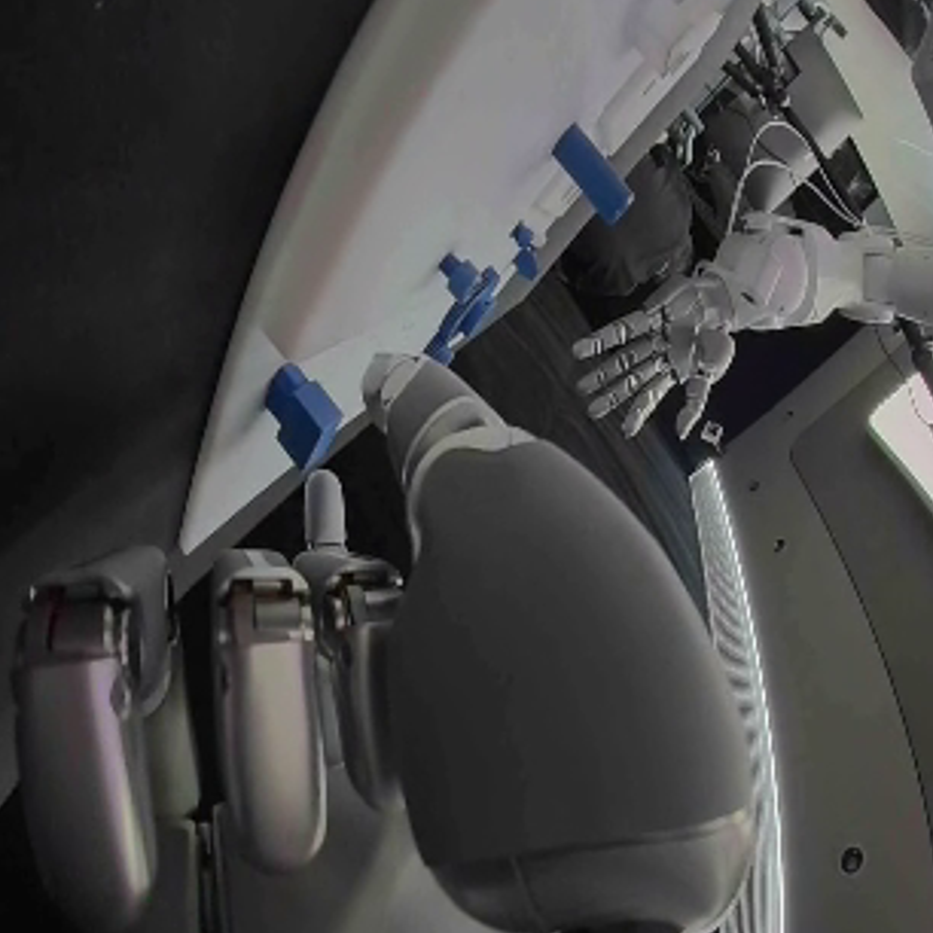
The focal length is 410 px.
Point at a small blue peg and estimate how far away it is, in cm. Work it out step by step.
Location: (300, 413)
Edge pixels: (279, 437), (324, 391)
Size in the image = √((324 − 279)² + (437 − 391)²) = 64 px
Physical size ≈ 2.2 cm
Depth = focal length × physical size ÷ size in the image = 410 × 2.2 ÷ 64 = 14.1 cm
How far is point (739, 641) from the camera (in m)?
1.683
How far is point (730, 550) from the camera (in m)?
2.104
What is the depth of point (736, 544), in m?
2.112
